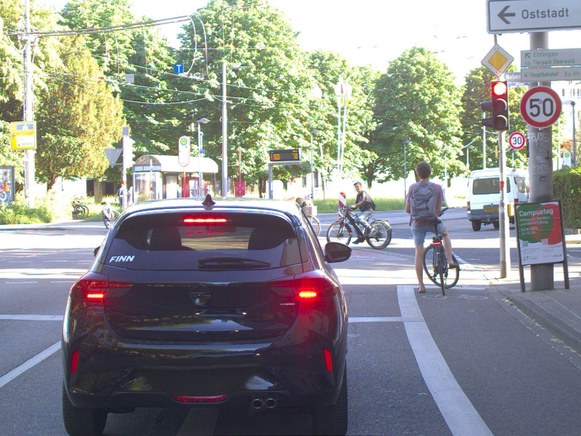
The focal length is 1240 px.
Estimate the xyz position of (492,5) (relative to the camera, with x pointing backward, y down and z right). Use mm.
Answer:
(-17435, -2948, 2837)

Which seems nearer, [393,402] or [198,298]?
[198,298]

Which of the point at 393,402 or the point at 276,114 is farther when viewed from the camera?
the point at 276,114

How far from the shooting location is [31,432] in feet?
25.6

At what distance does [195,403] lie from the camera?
6799mm

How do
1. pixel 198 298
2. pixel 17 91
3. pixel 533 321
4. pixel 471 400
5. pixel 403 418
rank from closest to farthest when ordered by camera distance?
1. pixel 198 298
2. pixel 403 418
3. pixel 471 400
4. pixel 533 321
5. pixel 17 91

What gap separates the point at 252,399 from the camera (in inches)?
272

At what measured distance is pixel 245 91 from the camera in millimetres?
75630

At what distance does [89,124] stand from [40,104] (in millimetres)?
8236

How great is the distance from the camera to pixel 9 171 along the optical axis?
56182 mm

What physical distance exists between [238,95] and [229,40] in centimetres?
507

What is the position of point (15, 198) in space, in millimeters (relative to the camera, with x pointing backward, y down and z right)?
(-56144, -860, -12404)

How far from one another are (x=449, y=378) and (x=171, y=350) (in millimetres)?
3703

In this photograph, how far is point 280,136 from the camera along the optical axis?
76.0 meters

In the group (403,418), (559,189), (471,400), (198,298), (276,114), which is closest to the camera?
(198,298)

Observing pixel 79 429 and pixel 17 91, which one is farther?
pixel 17 91

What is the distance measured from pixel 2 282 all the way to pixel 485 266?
9.23m

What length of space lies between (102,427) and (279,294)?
136 cm

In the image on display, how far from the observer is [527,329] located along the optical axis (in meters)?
13.5

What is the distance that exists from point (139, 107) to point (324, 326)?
2732 inches

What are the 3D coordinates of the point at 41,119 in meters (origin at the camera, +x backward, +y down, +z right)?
(-55.16, -4.34, -11.07)

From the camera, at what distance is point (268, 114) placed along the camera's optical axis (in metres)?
76.0

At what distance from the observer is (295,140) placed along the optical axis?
78102 millimetres
